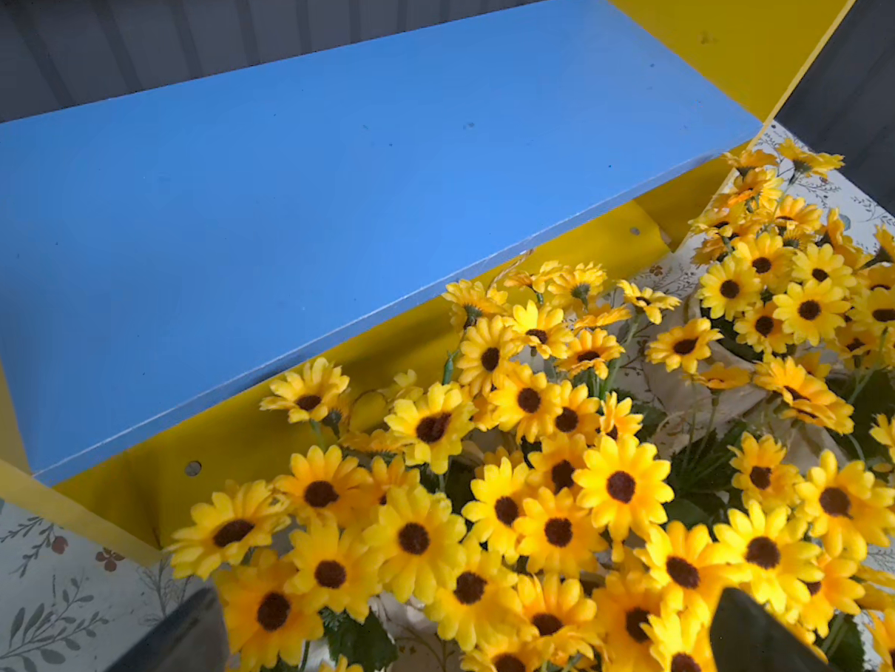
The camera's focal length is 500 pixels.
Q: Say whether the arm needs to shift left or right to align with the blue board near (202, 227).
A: left
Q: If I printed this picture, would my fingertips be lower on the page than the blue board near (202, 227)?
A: yes
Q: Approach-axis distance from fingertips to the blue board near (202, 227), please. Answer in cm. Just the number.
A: 18.9
